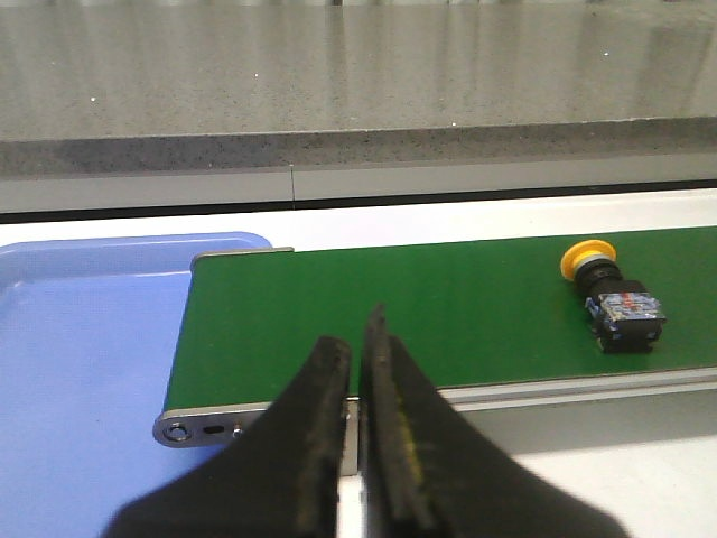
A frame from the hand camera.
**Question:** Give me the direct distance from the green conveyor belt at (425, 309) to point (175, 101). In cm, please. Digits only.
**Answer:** 42.2

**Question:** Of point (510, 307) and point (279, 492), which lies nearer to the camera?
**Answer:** point (279, 492)

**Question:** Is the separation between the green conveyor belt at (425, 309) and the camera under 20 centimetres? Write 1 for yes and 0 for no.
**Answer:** 0

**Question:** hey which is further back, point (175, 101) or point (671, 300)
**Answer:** point (175, 101)

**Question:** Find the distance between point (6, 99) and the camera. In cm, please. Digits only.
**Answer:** 64.5

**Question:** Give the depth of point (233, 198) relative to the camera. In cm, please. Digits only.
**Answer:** 62.0

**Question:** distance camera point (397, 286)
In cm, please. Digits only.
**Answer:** 40.7

